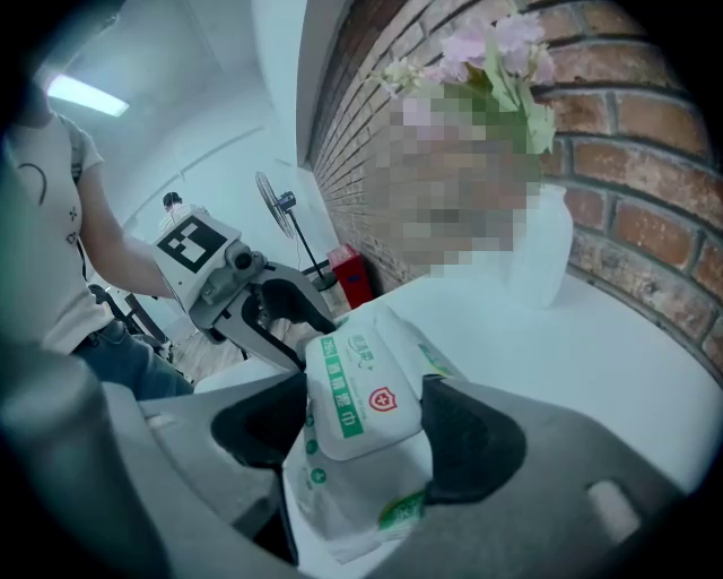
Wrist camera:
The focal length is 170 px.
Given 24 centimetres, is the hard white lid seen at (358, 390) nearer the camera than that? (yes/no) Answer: yes
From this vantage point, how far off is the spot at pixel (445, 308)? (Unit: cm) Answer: 20.0 centimetres
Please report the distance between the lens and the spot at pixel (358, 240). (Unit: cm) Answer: 126.2 centimetres
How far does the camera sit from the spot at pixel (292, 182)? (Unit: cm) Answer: 186.4 centimetres
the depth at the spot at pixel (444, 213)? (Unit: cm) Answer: 37.1 centimetres
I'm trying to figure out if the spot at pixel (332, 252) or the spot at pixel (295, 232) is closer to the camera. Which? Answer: the spot at pixel (332, 252)
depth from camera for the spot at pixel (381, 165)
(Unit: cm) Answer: 51.7 centimetres
